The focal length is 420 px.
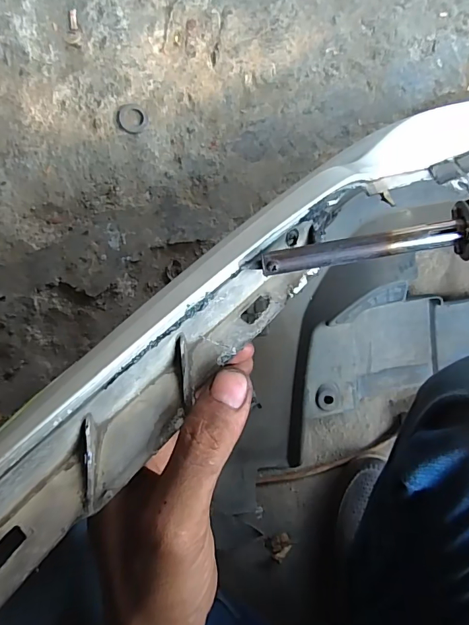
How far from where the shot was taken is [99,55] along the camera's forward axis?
2.137ft

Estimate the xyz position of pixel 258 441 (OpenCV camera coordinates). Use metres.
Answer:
(0.036, 0.194, 0.633)

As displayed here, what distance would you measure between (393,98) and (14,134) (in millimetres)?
582

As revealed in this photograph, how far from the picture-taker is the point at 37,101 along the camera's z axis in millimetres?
648

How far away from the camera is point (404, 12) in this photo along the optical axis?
0.659 metres

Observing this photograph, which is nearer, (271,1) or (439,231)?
(439,231)

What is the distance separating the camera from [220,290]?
0.643ft

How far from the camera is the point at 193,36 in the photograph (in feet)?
2.169

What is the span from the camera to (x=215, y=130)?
64.6 cm

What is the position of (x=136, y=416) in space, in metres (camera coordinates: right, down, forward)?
(-0.042, 0.045, 0.181)

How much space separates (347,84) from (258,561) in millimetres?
728

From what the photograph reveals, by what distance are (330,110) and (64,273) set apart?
0.470 meters

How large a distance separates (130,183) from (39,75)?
0.223 meters

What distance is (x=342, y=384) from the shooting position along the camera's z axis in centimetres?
62.2

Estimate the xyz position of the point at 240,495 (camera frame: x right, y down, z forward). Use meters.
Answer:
(0.008, 0.265, 0.613)

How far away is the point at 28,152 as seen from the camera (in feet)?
2.105

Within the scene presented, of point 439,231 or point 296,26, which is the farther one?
point 296,26

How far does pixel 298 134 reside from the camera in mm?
642

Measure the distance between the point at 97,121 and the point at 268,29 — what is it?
301mm

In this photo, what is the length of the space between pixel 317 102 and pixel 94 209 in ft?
1.238

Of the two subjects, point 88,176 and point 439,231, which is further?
point 88,176
